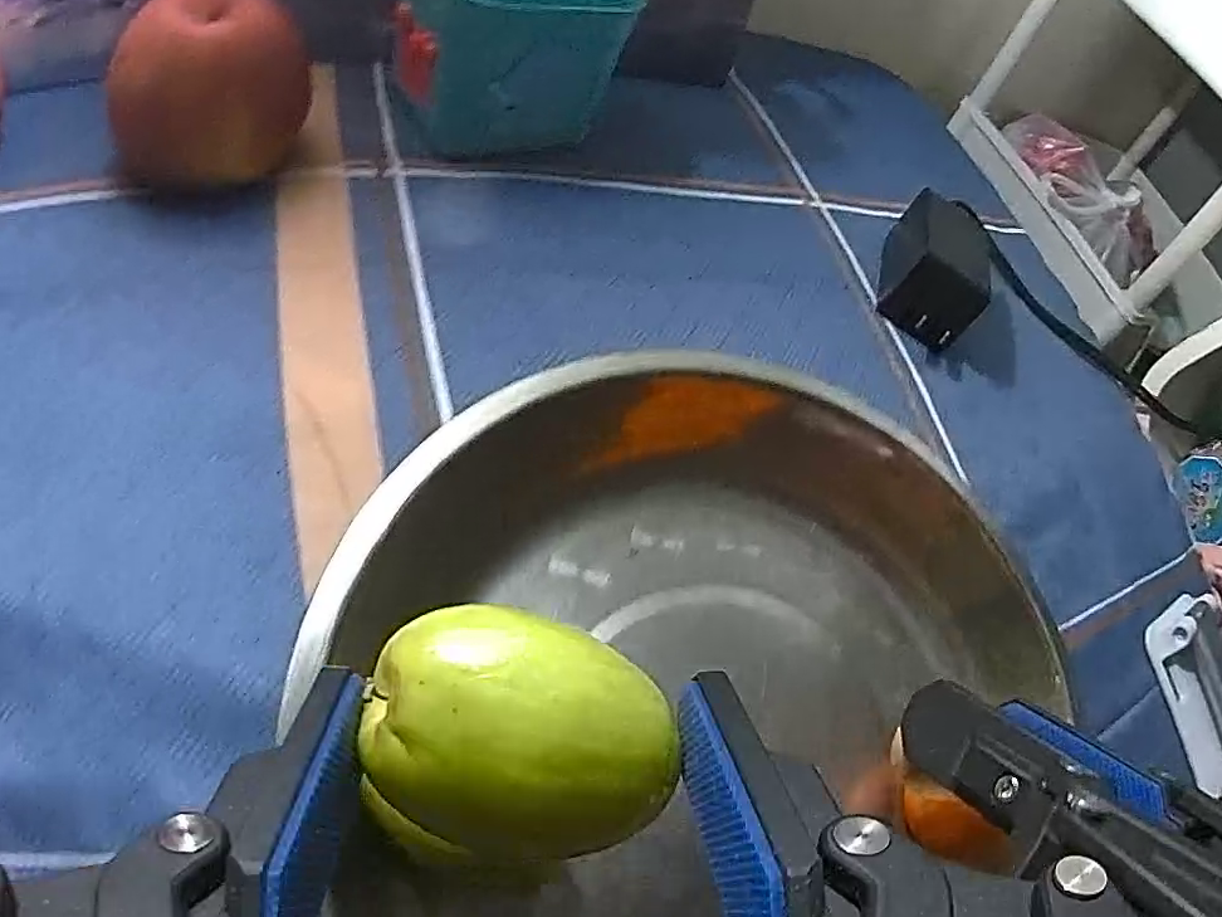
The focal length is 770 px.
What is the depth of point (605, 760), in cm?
10.0
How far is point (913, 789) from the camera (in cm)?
18.2
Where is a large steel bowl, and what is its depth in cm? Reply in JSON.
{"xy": [713, 512], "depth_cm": 22.6}
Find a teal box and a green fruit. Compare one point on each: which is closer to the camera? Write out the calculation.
Teal box: pixel (511, 35), depth ≈ 23.4 cm
Green fruit: pixel (511, 740), depth ≈ 9.7 cm
Compare the depths: 9.7 < 23.4
Closer to the camera: green fruit
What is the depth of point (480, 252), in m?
0.255
